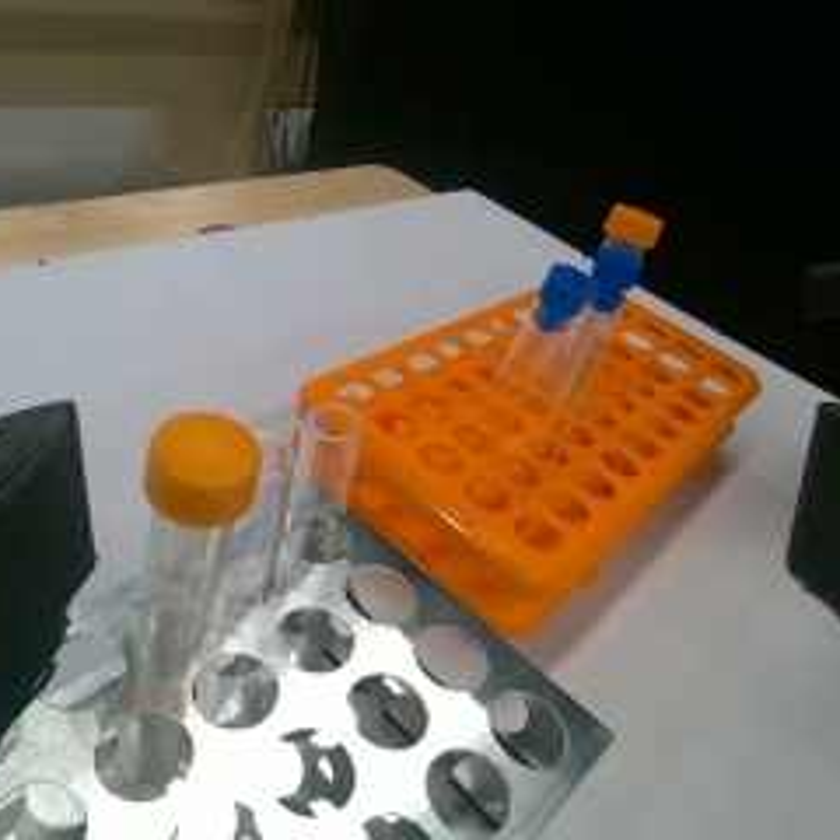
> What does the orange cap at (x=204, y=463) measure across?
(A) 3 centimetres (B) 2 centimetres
B
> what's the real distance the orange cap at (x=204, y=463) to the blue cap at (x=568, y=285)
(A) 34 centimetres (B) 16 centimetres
B
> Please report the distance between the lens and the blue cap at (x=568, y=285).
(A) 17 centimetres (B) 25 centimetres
B
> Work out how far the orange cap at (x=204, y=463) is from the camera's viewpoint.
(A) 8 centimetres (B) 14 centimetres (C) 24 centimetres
B
